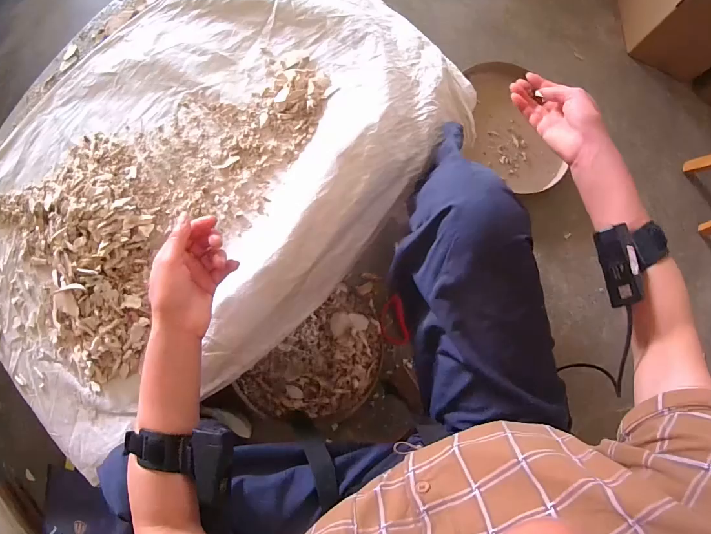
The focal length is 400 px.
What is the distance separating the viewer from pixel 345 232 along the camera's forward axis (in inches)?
18.86

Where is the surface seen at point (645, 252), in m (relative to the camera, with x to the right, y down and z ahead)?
(0.263, -0.011, 0.290)

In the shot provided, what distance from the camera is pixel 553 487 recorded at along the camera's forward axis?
20.8 centimetres

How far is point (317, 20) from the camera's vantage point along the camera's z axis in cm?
47.5

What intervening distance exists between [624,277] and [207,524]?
426mm

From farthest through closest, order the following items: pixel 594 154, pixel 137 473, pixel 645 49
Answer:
1. pixel 645 49
2. pixel 594 154
3. pixel 137 473

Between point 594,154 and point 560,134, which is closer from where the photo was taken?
point 594,154

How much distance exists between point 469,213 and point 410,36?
29.5 centimetres

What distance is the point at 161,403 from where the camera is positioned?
302 mm

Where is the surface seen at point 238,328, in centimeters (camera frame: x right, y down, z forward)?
(-14.0, 7.4, 45.9)

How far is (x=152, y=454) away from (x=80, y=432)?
30.2cm

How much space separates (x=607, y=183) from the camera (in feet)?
1.030

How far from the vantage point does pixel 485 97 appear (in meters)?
0.762

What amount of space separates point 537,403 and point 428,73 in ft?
1.367

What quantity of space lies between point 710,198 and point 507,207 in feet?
3.289

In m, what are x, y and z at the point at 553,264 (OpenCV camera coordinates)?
(0.419, -0.002, 0.770)

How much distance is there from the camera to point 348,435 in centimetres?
73.3

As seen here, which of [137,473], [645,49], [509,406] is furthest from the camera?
[645,49]

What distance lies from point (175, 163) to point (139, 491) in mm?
393

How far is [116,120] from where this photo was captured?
0.485 metres

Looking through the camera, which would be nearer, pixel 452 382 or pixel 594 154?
pixel 594 154

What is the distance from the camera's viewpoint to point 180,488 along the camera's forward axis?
0.282 meters
